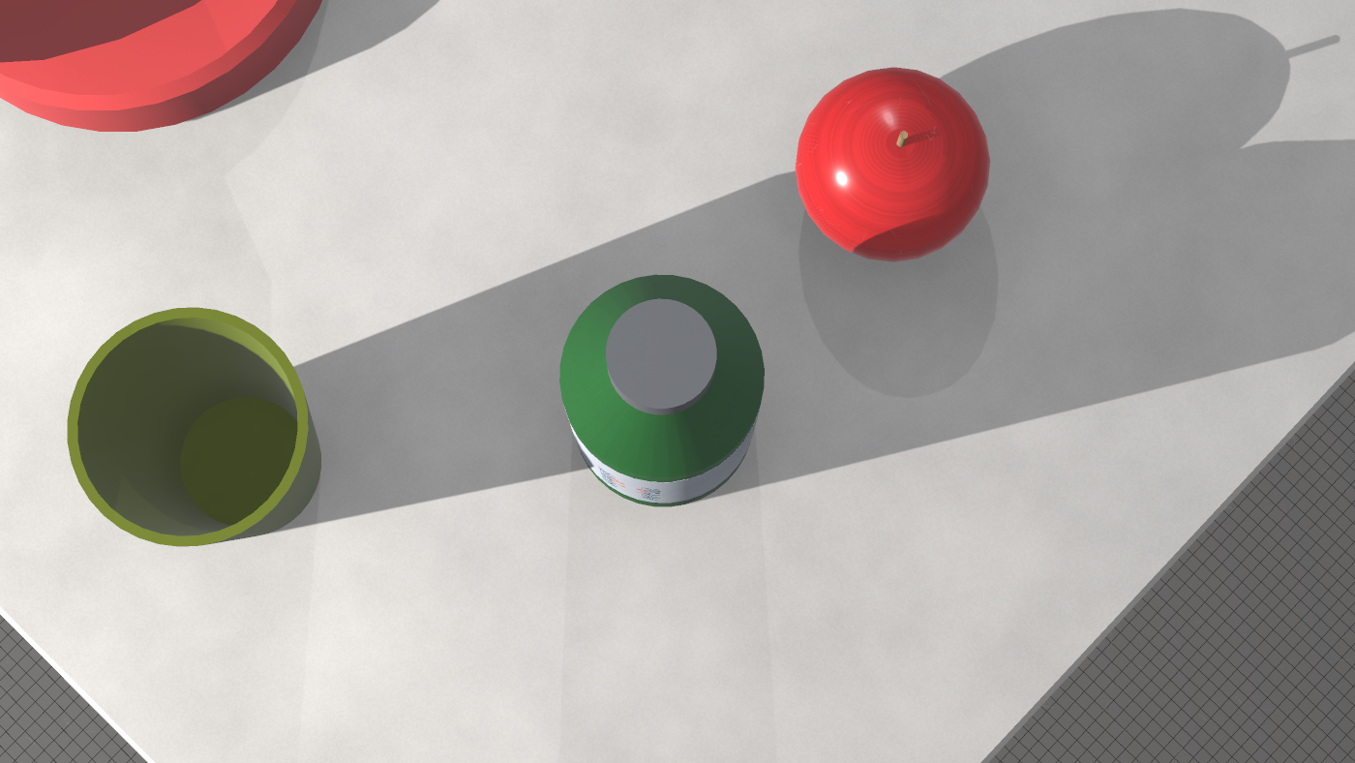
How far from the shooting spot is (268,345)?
2.220 ft

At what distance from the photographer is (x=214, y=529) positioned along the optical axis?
0.73 meters

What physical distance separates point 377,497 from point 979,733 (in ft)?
0.68

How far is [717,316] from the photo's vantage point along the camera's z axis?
0.67m

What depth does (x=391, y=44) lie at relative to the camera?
2.585 ft

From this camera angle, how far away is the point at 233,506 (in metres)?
0.76

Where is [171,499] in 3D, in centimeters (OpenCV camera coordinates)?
(-15.8, 3.7, 74.0)

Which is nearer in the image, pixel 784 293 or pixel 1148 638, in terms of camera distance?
pixel 784 293

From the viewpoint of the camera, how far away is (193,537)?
669 mm

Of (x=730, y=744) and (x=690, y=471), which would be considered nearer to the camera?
(x=690, y=471)

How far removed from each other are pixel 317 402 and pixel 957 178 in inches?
8.60

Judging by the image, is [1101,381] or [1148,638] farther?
[1148,638]

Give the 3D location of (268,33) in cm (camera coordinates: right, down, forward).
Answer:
(-13.0, -11.1, 75.6)

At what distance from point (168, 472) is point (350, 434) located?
0.06 m

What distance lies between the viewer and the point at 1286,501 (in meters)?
1.66

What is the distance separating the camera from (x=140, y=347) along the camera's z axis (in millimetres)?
689

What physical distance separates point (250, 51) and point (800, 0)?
18.2cm
